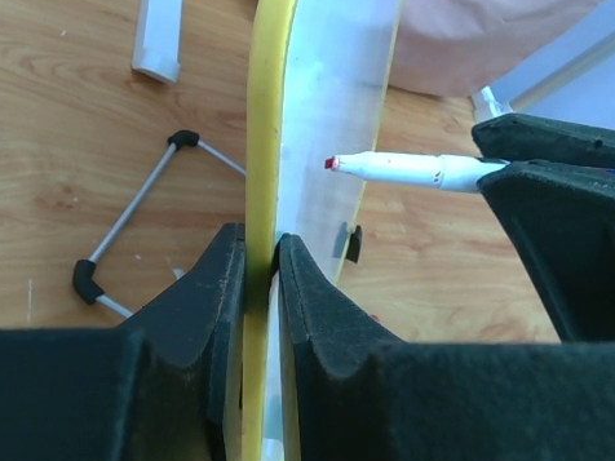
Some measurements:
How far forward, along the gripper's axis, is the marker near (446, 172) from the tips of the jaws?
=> about 0.5 inches
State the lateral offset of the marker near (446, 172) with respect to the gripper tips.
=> 1.9 inches right
